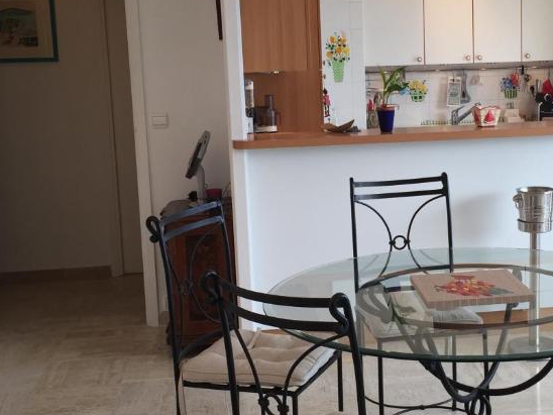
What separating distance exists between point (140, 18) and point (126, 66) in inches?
47.3

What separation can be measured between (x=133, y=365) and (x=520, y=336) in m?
2.39

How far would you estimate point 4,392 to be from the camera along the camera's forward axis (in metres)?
3.79

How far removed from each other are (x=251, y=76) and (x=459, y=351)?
2.74m

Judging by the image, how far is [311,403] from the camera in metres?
3.39

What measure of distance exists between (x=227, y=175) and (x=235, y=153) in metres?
0.71

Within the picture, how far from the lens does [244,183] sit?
152 inches

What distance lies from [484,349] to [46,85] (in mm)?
4255

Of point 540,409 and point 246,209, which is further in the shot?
point 246,209

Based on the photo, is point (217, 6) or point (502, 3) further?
point (502, 3)

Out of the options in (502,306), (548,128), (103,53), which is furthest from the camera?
(103,53)

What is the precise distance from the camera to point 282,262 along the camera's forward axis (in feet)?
13.1

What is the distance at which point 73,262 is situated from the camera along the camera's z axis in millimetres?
5737

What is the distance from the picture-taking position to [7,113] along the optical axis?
18.2 feet

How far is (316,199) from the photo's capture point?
12.9 ft

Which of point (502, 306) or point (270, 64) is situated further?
point (270, 64)

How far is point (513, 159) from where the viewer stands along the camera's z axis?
3.94 metres

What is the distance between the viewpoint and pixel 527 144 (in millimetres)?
3931

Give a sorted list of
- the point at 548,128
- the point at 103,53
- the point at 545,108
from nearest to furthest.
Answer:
the point at 548,128 < the point at 103,53 < the point at 545,108

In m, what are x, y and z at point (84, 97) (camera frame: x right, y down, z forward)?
(-1.26, -0.73, 5.57)

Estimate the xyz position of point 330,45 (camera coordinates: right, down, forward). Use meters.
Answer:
(0.41, -1.22, 6.13)

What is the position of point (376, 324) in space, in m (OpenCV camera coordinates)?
(0.27, 0.32, 2.21)

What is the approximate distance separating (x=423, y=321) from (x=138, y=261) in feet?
12.4
